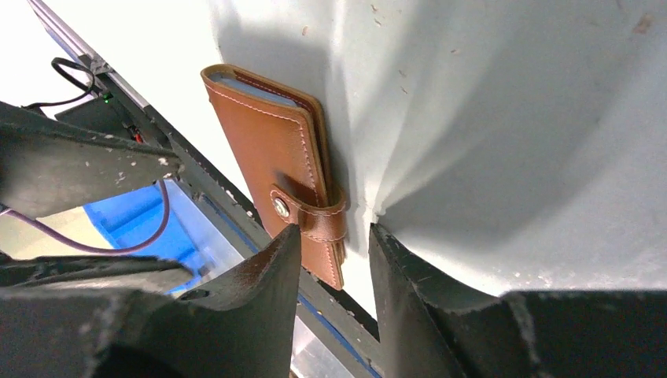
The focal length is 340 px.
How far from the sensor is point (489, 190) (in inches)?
3.69

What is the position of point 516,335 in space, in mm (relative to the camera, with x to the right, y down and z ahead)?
(18, 14, 33)

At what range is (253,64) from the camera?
0.479 feet

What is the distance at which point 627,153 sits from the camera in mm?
65

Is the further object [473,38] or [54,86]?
[54,86]

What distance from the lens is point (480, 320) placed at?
0.040m

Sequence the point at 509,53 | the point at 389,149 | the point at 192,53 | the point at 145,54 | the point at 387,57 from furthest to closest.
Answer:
the point at 145,54, the point at 192,53, the point at 389,149, the point at 387,57, the point at 509,53

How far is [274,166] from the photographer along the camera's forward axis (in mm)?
153

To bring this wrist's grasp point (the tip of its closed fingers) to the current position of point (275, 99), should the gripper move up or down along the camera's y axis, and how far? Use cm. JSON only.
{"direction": "up", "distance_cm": 5.3}

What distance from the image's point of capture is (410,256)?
102 mm

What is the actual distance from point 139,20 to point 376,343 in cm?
26.5

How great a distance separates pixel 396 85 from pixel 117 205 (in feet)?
2.118

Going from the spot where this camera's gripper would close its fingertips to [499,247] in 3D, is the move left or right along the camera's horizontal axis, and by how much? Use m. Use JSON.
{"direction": "right", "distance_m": 0.050}

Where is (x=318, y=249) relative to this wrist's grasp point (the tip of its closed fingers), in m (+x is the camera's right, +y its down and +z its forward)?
(-0.008, 0.011, 0.014)

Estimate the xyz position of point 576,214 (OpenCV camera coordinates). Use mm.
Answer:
(57, 6, 79)

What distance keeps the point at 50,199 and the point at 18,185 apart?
0.013 metres

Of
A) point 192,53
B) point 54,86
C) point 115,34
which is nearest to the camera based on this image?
point 192,53

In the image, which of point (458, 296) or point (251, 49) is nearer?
point (458, 296)

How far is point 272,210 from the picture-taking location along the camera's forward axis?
18.3 centimetres

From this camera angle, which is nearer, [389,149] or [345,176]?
[389,149]

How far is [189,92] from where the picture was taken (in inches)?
8.80

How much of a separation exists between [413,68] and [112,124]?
0.397 metres

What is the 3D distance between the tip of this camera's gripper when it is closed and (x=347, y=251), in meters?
0.038

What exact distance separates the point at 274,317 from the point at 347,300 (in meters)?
0.161

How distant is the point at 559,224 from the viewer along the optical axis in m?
0.084

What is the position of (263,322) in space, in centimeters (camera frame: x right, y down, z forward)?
(-1.4, 2.5, 6.5)

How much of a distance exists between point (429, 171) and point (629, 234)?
5.0 cm
